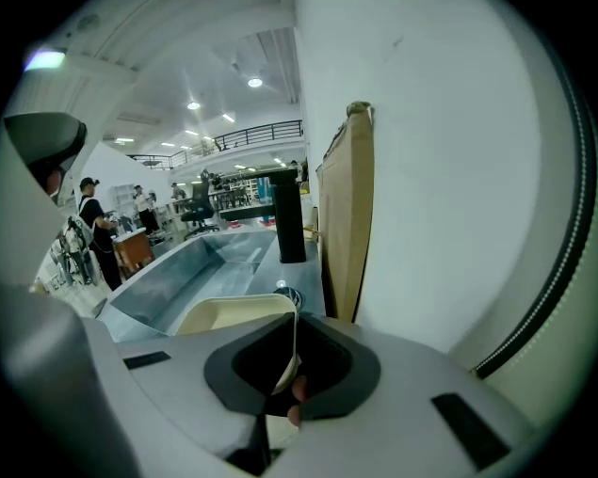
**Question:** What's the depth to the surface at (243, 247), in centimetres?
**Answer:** approximately 52.4 centimetres

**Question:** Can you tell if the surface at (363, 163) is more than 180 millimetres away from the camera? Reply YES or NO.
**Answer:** NO

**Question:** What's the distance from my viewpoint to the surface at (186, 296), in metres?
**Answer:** approximately 0.351 metres

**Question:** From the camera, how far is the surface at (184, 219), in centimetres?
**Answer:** approximately 204.4 centimetres

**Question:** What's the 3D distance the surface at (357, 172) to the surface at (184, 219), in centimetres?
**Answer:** approximately 284.1 centimetres

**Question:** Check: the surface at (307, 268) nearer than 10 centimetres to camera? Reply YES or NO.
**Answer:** NO

